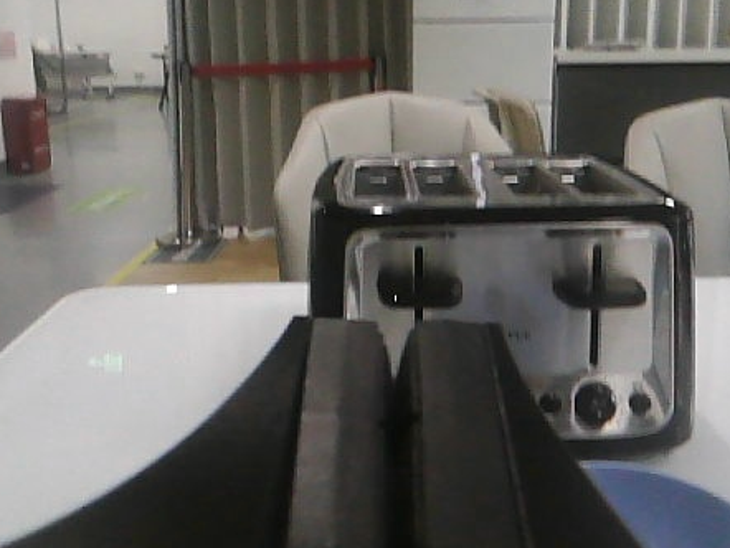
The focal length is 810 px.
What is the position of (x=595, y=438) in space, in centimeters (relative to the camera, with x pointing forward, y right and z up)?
(54.1, 15.1, -10.7)

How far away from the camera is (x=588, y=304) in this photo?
51.0cm

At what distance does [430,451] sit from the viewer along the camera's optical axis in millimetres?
87

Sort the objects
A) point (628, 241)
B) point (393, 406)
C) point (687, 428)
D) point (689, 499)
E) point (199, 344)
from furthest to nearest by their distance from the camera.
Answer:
point (199, 344) → point (687, 428) → point (628, 241) → point (689, 499) → point (393, 406)

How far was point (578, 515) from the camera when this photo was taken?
7.8 centimetres

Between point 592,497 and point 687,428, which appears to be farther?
point 687,428

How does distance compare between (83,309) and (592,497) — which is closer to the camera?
(592,497)

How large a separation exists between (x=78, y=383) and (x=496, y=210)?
39.5 cm

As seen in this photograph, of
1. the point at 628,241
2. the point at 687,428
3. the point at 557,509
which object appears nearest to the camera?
the point at 557,509

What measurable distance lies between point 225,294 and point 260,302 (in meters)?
0.050

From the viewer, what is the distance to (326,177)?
63.5cm

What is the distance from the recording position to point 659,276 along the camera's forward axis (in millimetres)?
522

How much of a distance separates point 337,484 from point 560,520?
22 mm

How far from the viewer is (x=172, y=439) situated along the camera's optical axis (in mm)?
604

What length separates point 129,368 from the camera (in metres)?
0.731

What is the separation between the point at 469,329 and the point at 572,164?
596mm

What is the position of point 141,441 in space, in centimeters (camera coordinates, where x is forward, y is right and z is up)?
(60.4, -15.9, -11.8)

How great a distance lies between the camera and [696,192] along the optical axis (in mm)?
1416

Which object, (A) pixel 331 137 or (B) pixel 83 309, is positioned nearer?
(B) pixel 83 309

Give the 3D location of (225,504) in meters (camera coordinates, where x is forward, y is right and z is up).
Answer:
(0.075, -0.012, -0.020)

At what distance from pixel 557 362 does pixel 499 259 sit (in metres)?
0.082

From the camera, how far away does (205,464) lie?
80 mm

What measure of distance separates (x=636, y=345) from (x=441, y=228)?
0.153m
